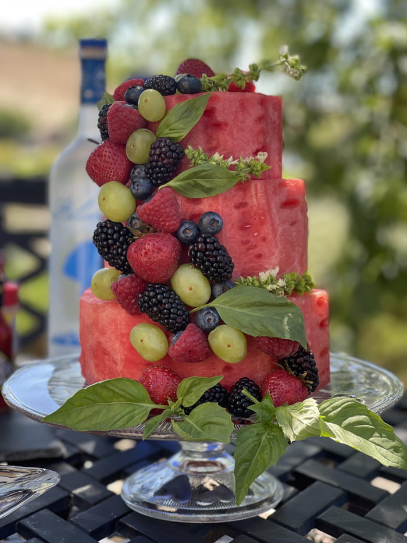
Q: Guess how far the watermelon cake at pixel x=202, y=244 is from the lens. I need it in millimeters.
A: 595 millimeters
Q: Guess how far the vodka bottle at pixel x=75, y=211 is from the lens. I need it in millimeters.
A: 851 millimeters
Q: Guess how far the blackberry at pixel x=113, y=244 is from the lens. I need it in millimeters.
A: 617 millimeters
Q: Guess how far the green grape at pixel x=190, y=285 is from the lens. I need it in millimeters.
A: 595 millimeters
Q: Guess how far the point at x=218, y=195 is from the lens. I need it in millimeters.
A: 616 millimeters
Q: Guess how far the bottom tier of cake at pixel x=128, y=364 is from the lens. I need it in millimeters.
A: 639 millimeters
